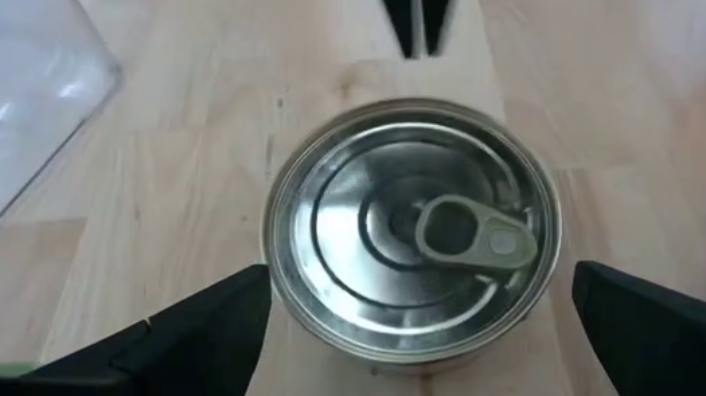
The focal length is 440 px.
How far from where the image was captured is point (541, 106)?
0.189m

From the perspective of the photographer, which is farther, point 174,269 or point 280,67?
point 280,67

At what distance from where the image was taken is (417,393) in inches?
5.42

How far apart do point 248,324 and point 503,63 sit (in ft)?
0.564

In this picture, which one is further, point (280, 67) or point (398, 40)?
point (280, 67)

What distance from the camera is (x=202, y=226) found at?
184mm

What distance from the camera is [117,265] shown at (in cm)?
18.1

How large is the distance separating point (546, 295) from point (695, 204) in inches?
2.72

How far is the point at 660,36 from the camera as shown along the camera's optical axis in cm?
19.8

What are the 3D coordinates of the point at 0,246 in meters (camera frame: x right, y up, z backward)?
(-0.151, -0.021, -0.195)

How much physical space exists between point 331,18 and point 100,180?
14.3 cm

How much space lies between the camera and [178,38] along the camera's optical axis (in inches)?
9.93

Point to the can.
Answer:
[416, 228]

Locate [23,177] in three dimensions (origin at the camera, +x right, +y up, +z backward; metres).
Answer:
(-0.153, 0.009, -0.211)

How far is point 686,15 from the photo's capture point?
0.203 metres

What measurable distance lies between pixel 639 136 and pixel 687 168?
0.072 feet

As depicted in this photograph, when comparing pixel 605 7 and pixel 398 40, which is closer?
pixel 398 40

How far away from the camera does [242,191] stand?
0.190m
